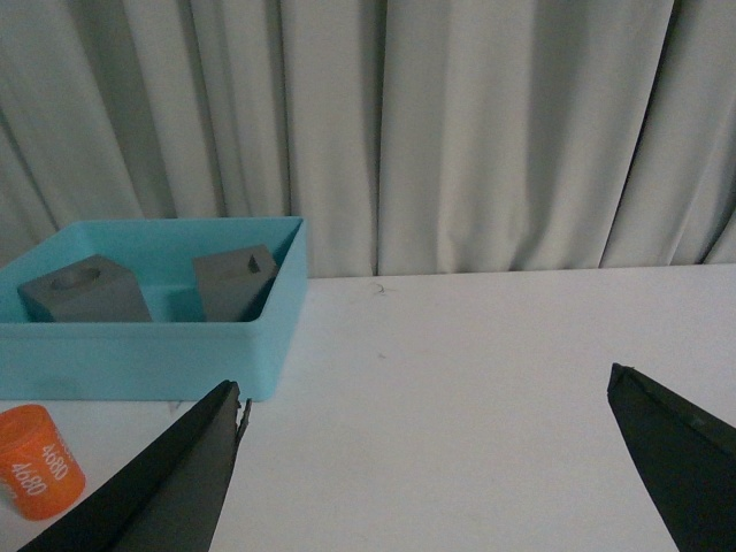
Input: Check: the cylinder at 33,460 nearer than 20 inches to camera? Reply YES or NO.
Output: YES.
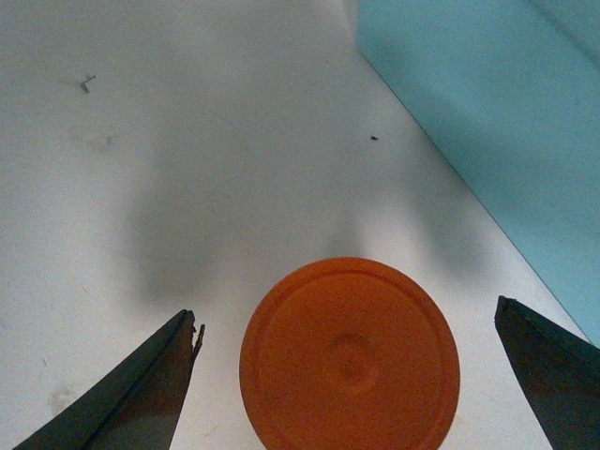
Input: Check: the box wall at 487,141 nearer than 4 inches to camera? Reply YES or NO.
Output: NO.
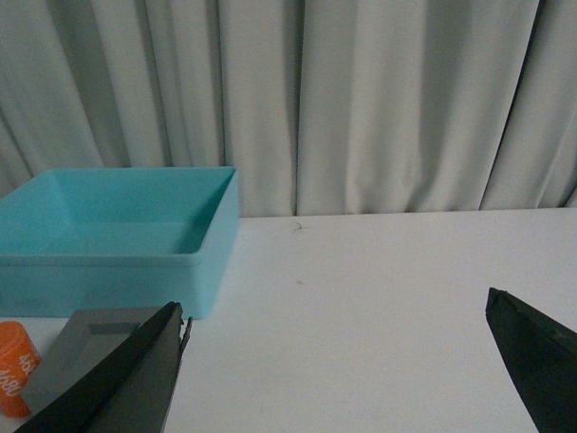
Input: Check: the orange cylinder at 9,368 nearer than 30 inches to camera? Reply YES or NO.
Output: YES.
